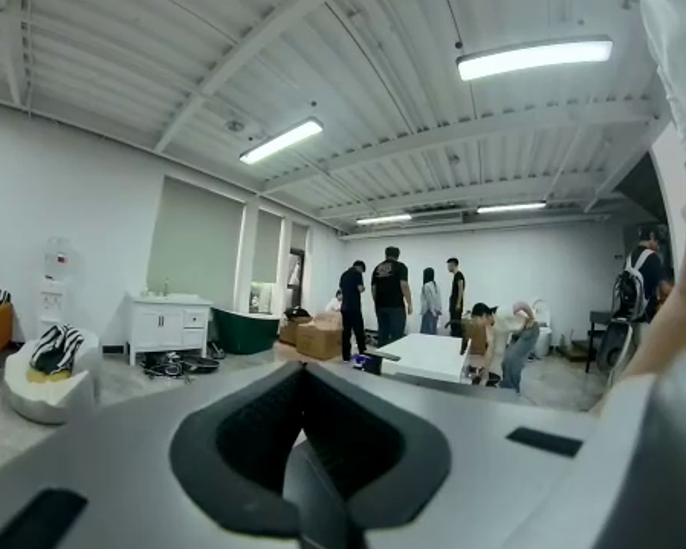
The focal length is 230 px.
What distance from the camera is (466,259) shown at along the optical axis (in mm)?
4500

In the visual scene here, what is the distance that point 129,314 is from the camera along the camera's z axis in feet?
6.64

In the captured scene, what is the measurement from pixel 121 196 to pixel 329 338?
3.48 meters

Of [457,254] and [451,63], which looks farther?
[457,254]

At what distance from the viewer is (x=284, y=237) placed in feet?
14.88

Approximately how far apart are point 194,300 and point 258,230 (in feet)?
6.41

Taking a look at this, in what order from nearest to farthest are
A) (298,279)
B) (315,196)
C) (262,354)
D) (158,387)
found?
(158,387)
(262,354)
(315,196)
(298,279)

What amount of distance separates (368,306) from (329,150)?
344.4 centimetres

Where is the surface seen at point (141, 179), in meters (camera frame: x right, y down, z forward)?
(-2.602, -1.221, 2.151)

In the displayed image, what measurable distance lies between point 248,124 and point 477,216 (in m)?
4.40

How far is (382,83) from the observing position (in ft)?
5.44

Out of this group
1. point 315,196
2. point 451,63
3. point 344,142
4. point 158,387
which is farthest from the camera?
point 315,196

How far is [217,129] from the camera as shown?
84.07 inches

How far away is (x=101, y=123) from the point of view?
143.4 centimetres

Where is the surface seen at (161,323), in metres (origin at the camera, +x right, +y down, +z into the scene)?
(-2.051, 0.617, 2.138)

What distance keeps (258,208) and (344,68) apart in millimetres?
2960

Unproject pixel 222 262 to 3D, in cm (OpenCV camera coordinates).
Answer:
(-194.2, -17.8, 339.5)

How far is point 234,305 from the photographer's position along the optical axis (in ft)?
11.95

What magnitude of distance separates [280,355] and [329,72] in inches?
138.67

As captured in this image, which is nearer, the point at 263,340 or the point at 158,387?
the point at 158,387

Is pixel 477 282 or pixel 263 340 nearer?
pixel 263 340

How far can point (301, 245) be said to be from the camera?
4.95 m

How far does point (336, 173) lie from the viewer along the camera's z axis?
3361 mm
